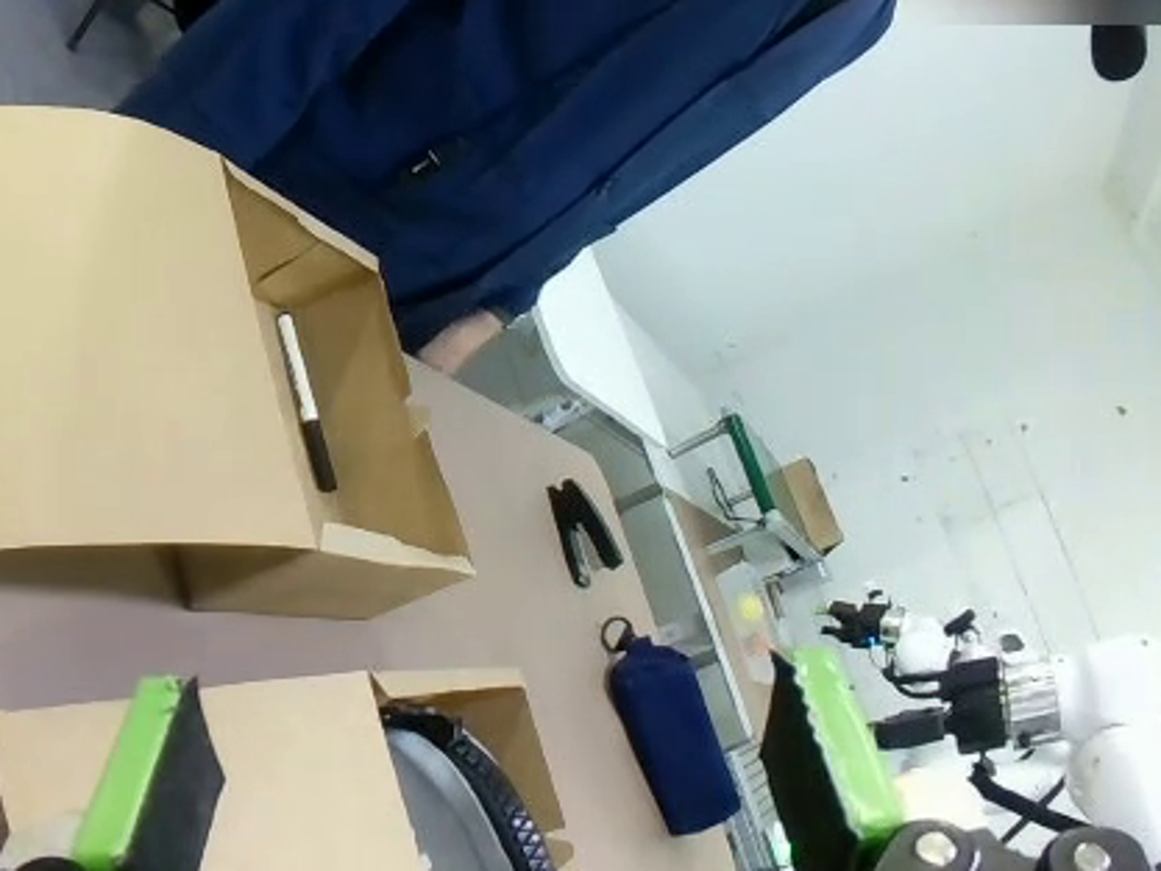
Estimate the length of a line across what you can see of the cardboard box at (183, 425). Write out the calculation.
Physical size: about 24.1 cm
Opposite edges: (183, 140), (183, 588)
Size in pixels = 588 - 140 = 448 px
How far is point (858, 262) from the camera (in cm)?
348.3
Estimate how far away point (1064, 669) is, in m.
0.825
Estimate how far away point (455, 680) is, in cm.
55.5
